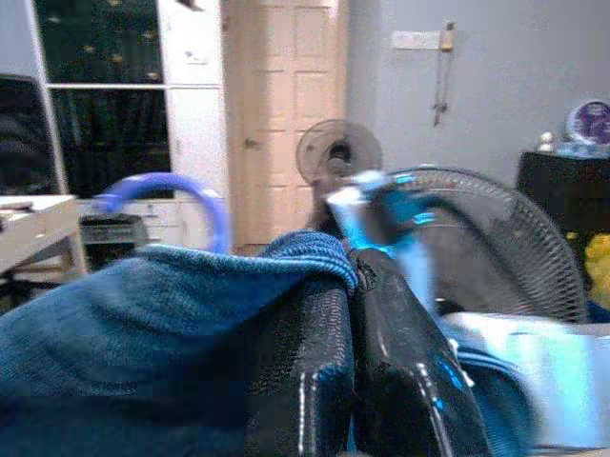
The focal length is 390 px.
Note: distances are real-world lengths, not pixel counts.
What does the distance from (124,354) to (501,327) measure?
197 mm

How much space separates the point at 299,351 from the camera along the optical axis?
6.2 cm

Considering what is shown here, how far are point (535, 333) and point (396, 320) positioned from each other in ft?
0.611

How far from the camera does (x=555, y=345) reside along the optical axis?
0.207 metres

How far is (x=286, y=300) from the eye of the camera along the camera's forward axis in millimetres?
73

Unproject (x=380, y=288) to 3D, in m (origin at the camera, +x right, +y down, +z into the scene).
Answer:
(0.015, 0.011, 0.074)

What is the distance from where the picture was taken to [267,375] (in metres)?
0.062

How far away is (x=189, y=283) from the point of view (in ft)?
0.246

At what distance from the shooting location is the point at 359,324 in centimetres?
6.9

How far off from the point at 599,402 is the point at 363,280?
0.696ft

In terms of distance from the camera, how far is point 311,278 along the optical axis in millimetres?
74

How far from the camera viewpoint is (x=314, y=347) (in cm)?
6.1

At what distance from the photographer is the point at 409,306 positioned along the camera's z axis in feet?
0.227

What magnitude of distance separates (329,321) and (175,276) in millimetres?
32

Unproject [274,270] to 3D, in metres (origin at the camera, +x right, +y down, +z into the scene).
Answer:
(-0.006, 0.008, 0.073)

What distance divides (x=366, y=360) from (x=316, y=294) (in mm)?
15

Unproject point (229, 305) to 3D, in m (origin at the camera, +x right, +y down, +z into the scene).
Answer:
(-0.015, 0.015, 0.075)
